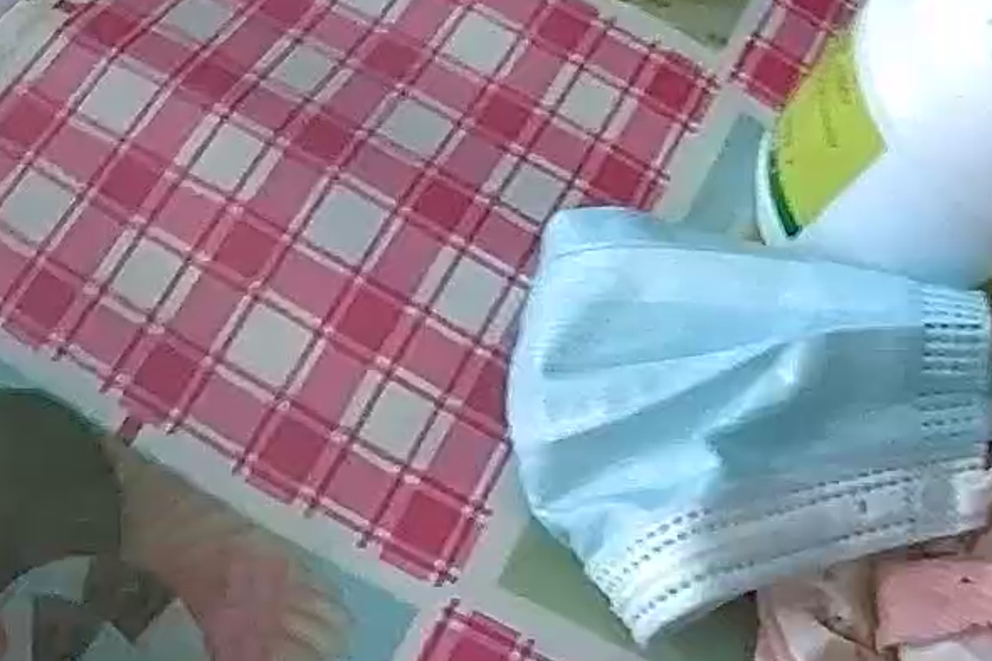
Would the mask survive a crop that discards the right half of the image? no
Moving the mask away from the photo's centre by pulling: which side is the puller on, right or left? right
